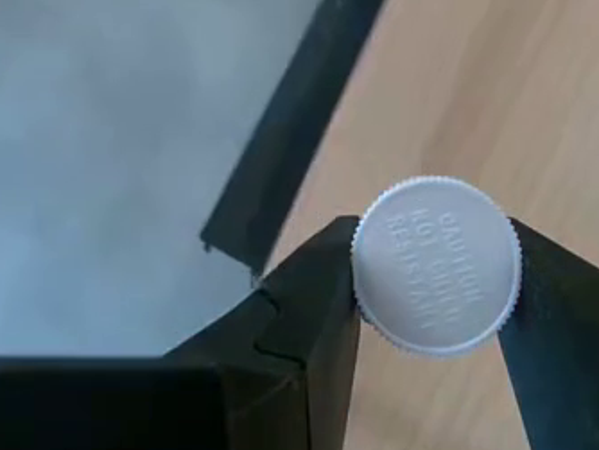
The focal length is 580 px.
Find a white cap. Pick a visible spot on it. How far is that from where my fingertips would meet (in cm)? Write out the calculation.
Where the fingertips would meet: at (435, 246), depth ~ 11.0 cm
White cap: at (436, 255), depth ~ 8.6 cm
Forward = object depth - fingertip depth = 8.6 - 11.0 = -2.4 cm
Right of the fingertips ~ -0.2 cm
Down from the fingertips ~ -0.3 cm
Distance = sqrt(forward**2 + right**2 + down**2) = sqrt((-2.4)**2 + (-0.2)**2 + (-0.3)**2) = 2.4 cm
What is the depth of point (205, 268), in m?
1.162
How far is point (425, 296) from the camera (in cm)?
8.5
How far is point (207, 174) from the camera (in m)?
1.189
